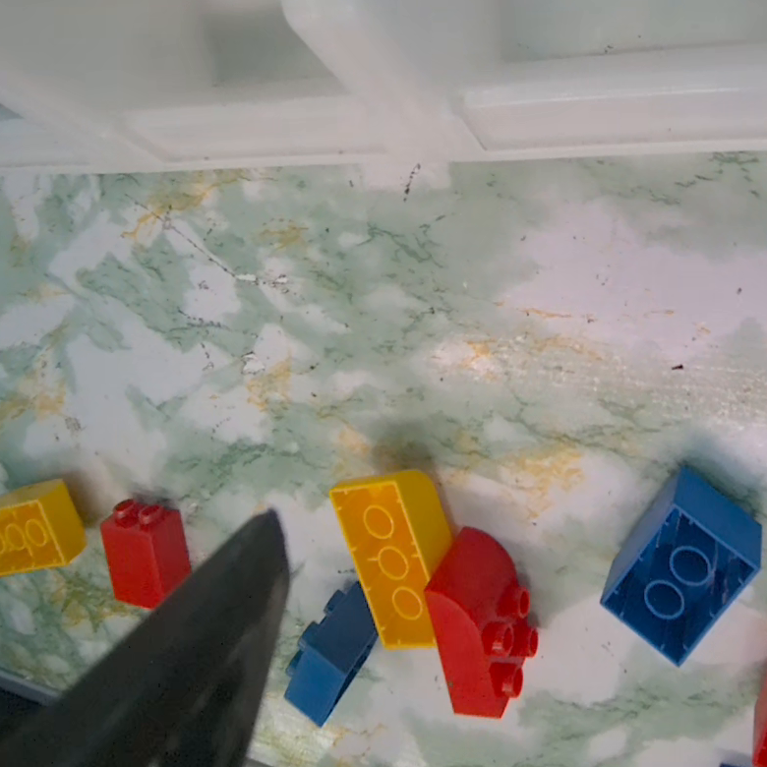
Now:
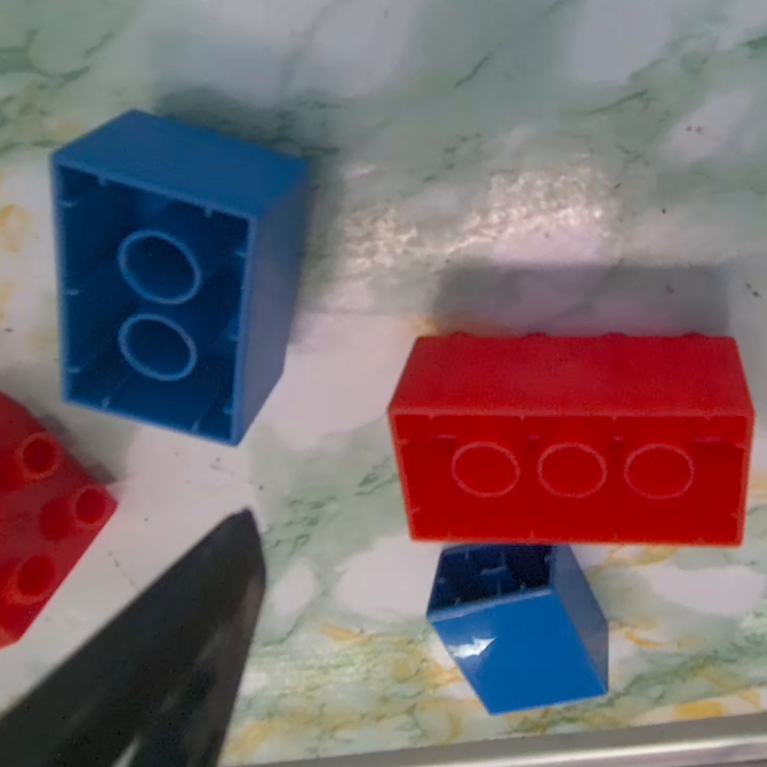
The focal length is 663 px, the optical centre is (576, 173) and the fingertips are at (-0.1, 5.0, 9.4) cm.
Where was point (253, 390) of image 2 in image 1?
[697, 639]
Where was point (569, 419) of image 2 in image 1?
out of view
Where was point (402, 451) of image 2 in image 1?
out of view
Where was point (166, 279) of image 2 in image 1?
[690, 571]
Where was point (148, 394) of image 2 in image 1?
[643, 618]
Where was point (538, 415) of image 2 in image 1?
out of view
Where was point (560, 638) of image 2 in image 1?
out of view
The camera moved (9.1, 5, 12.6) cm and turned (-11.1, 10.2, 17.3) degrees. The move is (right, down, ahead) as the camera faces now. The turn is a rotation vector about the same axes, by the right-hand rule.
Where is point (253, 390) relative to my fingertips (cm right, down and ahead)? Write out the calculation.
Match in image 1: (697, 639)
Lens distortion: small
With the camera's turn undone = (697, 639) rotated by (11.1, -10.2, -17.3) degrees = (671, 428)
Shift in x = 671 - 253 = 418 px
Pixels from centre = 671 - 576 = 95 px
Depth = (focal length * move right - pixels from centre * move ahead) / shift = (663 * 9.1 - 95 * 12.6) / 418 = (6033.3 - 1197) / 418 = 4836.3 / 418 = 11.6 cm
Right of the camera: about -5.7 cm
Down from the camera: about 3.6 cm
From the fingertips = (right, down, depth) - fingertips = (-5.7, 3.6, 11.6) - (-0.1, 5.0, 9.4) = (-5.6, -1.4, 2.2) cm
Between the fingers? no
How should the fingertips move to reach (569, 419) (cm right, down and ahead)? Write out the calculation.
Match in image 1: out of view, so can't triangulate
Estimated depth: about 12.3 cm
Right of the camera: about -0.1 cm
Down from the camera: about 4.3 cm
From the fingertips = (right, down, depth) - fingertips = (-0.1, 4.3, 12.3) - (-0.1, 5.0, 9.4) = (0.0, -0.7, 2.9) cm
Between the fingers? no
